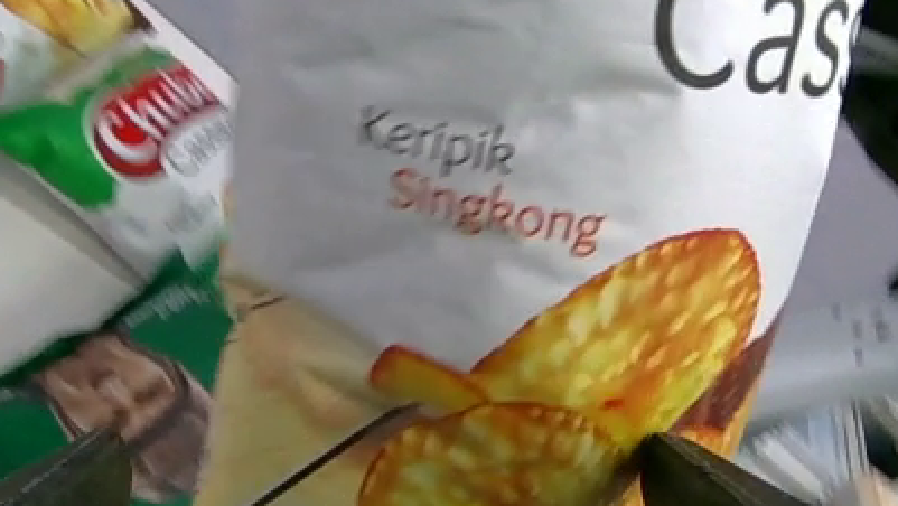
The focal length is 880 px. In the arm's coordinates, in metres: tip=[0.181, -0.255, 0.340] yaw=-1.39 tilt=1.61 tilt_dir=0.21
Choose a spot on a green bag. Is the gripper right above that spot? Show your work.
Green bag: at (137, 377)
Going straight down, the gripper lands at: (390, 459)
Error right in the picture ≈ 0.016 m (measured parallel to the ground, though from here the point appears left of the landing spot)
Error up in the picture ≈ 0.218 m
Picture right, in the arm's axes = (cos(yaw), sin(yaw)) = (cos(-1.39), sin(-1.39)) = (0.180, -0.984)
Picture up, in the arm's axes = (-sin(yaw), cos(yaw)) = (0.984, 0.180)
Move = error right × picture right + error up × picture up = 0.016 × (0.180, -0.984) + 0.218 × (0.984, 0.180) = (0.217, 0.023) m
Goal = tip + move = (0.181, -0.255) + (0.217, 0.023) = (0.398, -0.232) m
Distance to move = √(0.217² + 0.023²) = 0.218 m
Lined up (within 0.02 m)? 0.218 ≥ 0.02, so no
